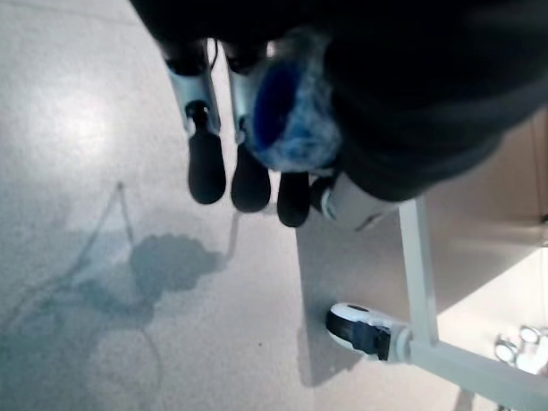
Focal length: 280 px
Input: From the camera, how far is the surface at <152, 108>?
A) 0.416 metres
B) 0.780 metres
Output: A)
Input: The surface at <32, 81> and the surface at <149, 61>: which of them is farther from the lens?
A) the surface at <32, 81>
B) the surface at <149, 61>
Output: B)
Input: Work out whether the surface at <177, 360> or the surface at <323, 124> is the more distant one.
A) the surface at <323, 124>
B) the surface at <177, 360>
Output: B)
